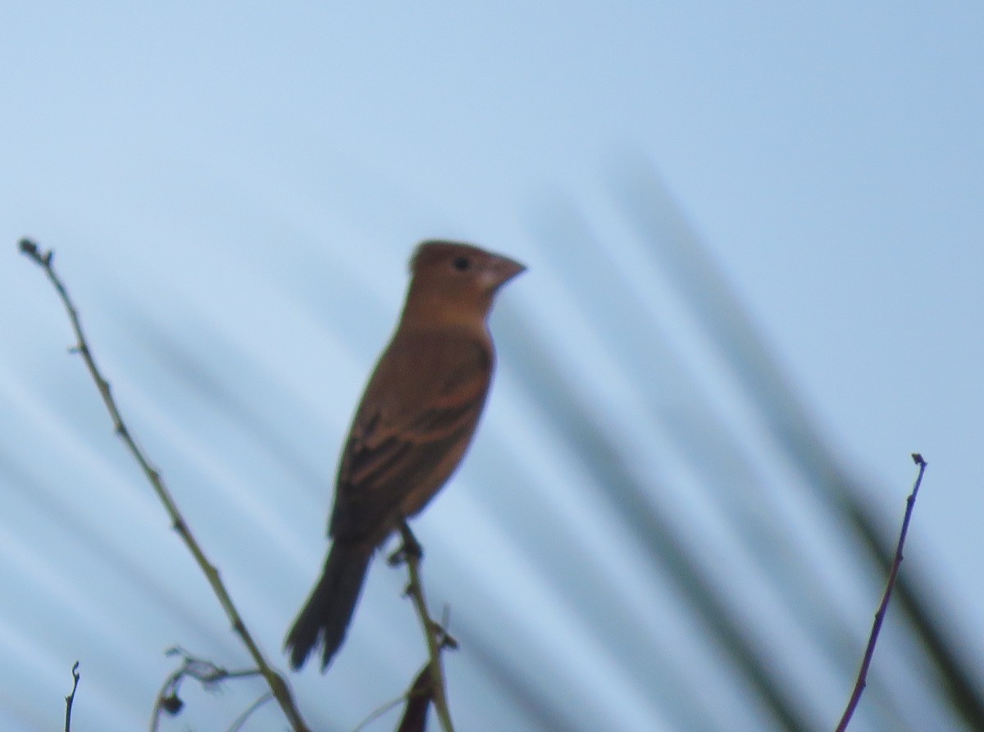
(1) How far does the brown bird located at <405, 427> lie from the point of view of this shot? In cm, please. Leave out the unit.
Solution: 54
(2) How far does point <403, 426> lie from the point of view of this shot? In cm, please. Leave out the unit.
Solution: 54
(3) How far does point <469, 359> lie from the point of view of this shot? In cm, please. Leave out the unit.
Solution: 57
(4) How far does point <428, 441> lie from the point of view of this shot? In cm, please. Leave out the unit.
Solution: 53
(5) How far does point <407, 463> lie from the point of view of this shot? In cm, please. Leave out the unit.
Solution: 52
